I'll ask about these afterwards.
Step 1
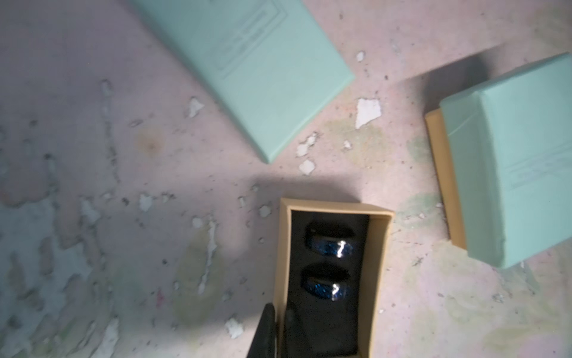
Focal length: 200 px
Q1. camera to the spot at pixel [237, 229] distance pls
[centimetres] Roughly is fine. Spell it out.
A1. ten centimetres

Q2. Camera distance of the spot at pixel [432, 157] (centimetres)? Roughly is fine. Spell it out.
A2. eleven centimetres

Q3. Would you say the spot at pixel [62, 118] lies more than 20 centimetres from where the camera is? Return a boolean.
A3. false

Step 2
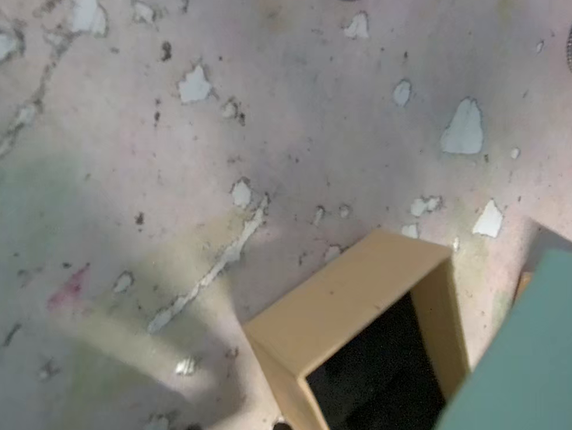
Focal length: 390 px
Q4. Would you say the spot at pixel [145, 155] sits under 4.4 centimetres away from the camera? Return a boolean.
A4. false

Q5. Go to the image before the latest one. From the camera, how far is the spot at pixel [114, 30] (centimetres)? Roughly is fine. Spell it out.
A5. eight centimetres

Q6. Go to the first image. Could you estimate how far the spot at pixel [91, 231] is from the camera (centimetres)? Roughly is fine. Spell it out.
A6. nine centimetres

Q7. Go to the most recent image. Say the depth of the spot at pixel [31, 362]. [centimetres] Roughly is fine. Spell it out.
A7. seven centimetres

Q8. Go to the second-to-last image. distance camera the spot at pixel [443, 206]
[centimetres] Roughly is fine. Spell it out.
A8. twelve centimetres

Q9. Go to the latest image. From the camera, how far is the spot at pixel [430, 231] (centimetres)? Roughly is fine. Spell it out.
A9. thirteen centimetres

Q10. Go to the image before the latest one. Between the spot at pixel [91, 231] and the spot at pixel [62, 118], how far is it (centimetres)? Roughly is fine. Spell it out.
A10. five centimetres

